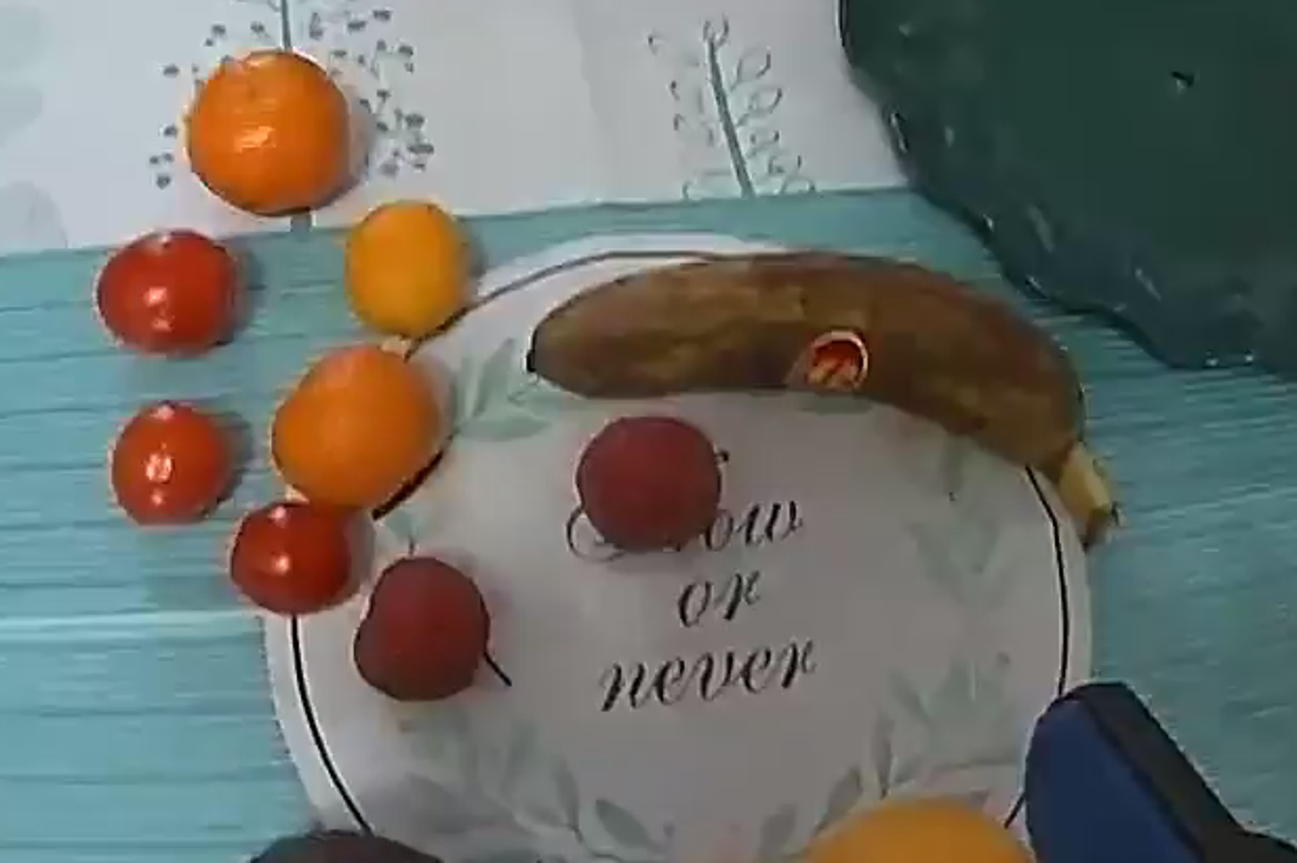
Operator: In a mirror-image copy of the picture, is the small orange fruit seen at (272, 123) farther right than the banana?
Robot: yes
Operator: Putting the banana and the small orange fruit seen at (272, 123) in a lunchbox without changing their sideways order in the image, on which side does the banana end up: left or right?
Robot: right
